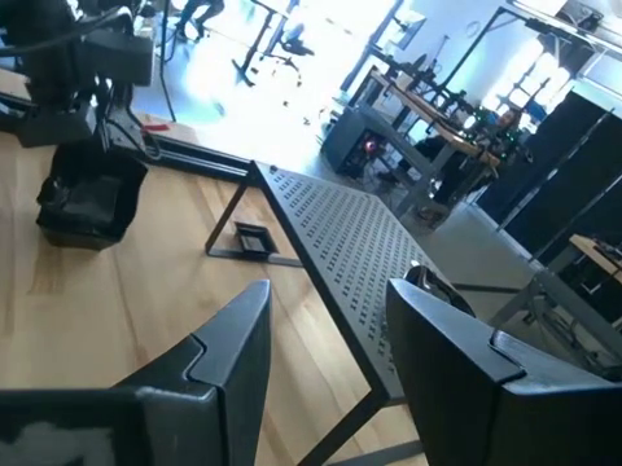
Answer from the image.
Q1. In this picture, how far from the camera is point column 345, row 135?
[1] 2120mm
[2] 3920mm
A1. 2

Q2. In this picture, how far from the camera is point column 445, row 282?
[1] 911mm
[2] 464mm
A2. 2

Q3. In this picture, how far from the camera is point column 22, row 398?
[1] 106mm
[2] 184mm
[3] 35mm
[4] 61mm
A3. 3

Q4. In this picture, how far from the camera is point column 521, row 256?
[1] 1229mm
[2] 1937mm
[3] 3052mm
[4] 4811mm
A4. 4

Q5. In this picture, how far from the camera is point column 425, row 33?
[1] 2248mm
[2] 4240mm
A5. 2

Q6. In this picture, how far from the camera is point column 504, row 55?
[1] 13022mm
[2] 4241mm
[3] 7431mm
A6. 2

